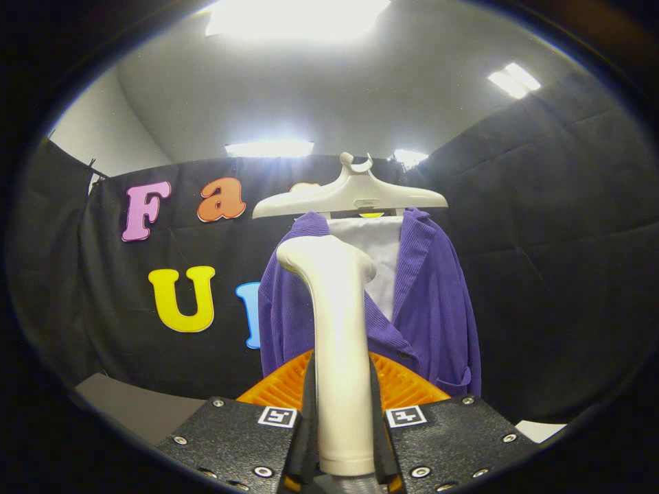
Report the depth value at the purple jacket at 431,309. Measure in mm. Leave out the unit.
329
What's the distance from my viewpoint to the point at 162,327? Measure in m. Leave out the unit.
0.665
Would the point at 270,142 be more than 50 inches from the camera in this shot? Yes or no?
yes
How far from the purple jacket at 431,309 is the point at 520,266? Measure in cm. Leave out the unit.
51.5
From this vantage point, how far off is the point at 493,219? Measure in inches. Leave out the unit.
26.0
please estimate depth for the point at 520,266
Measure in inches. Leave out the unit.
21.4
